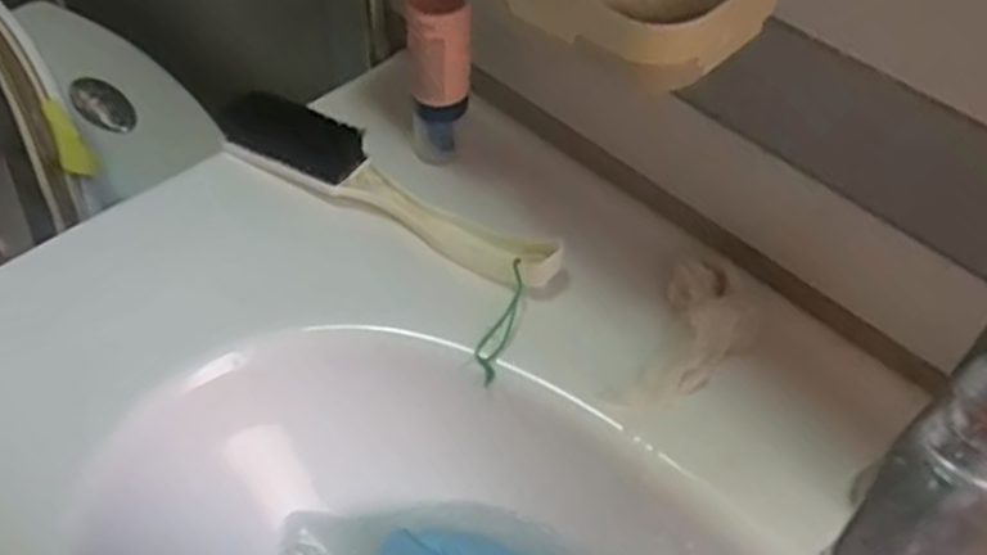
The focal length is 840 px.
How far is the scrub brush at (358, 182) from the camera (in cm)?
49.8
